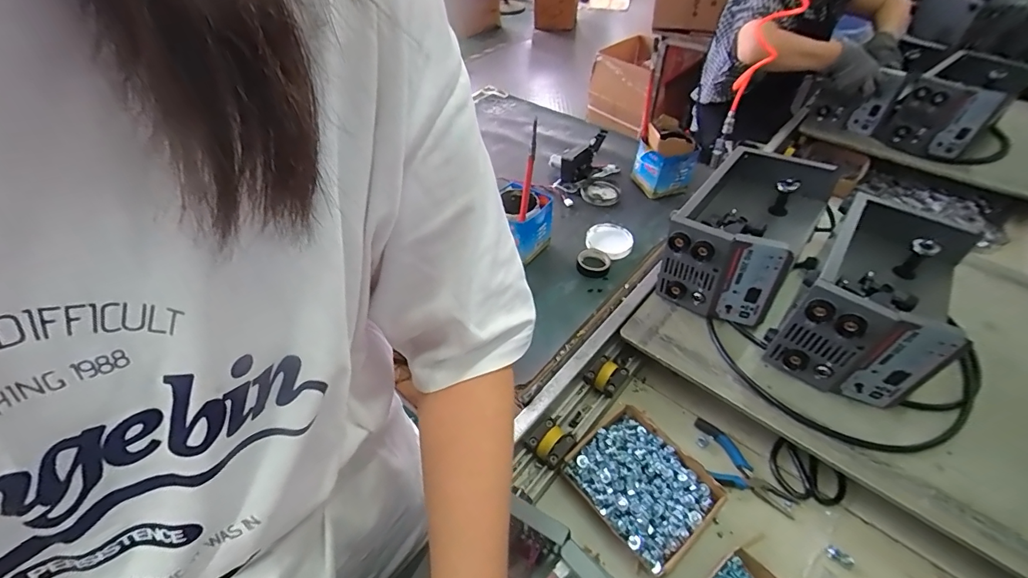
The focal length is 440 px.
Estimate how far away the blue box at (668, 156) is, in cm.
93.2
